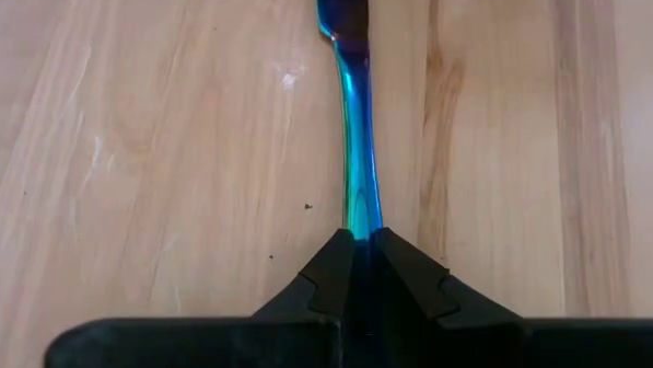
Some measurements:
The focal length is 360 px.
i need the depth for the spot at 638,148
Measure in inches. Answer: 4.1 inches
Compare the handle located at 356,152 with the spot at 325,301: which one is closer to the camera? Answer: the spot at 325,301
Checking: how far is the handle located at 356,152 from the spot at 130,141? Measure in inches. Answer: 2.5 inches
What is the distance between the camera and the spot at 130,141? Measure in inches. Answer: 3.9 inches
